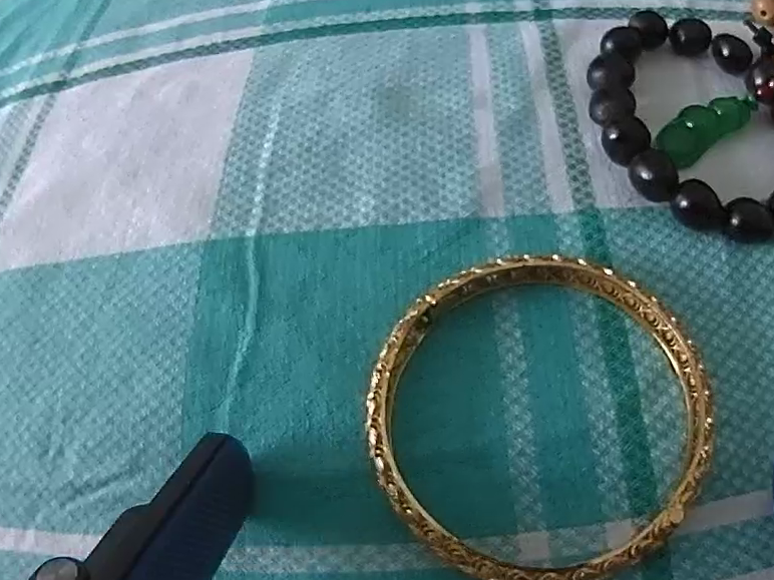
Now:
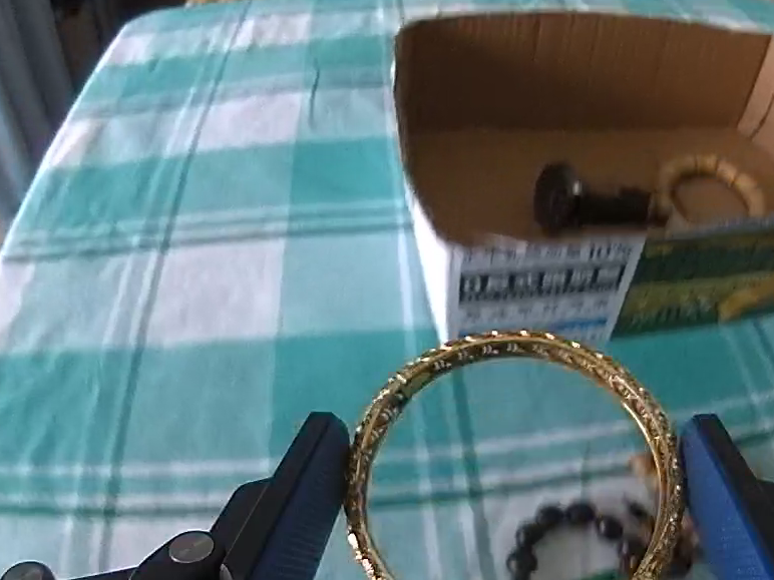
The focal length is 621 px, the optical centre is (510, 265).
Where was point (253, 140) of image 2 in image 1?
out of view
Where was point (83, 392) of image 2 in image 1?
out of view
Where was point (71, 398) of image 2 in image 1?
[52, 3]
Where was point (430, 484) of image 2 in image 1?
[481, 4]
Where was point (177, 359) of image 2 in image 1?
out of view
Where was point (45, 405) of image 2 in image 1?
[22, 17]
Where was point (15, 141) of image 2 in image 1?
out of view
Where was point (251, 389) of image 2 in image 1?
out of view
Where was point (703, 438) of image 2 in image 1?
on the gripper
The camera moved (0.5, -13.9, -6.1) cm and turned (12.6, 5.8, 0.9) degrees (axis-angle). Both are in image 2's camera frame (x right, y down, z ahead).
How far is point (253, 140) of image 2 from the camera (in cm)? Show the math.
Same point in image 1: out of view, so can't triangulate
Estimated depth ~ 42.4 cm
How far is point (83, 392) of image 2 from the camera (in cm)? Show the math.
Same point in image 1: out of view, so can't triangulate
Estimated depth ~ 26.6 cm
